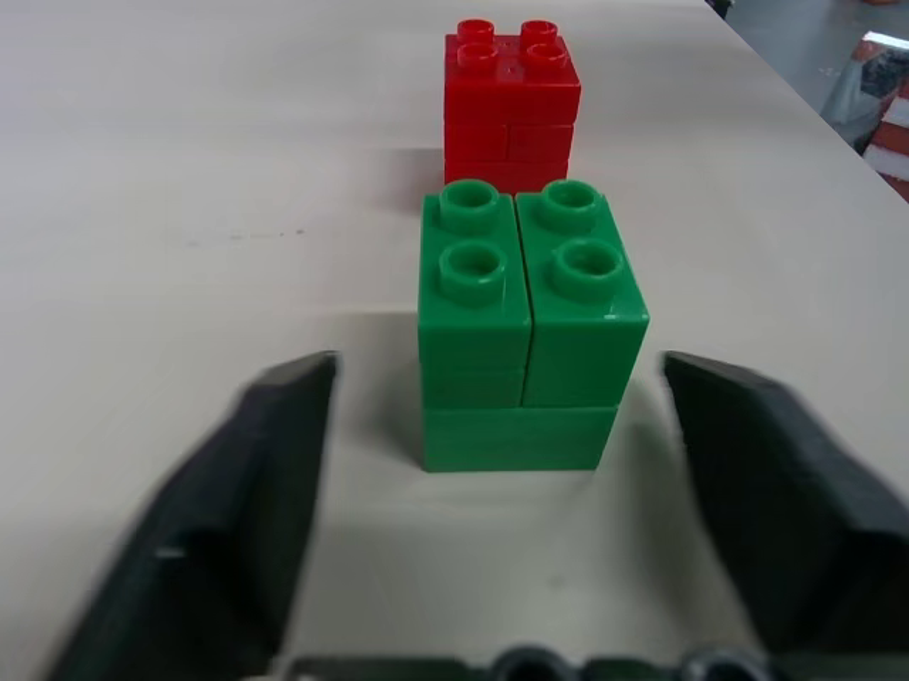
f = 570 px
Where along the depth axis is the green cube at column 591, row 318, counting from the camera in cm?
7.4 cm
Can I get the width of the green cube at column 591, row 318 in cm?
1.5 cm
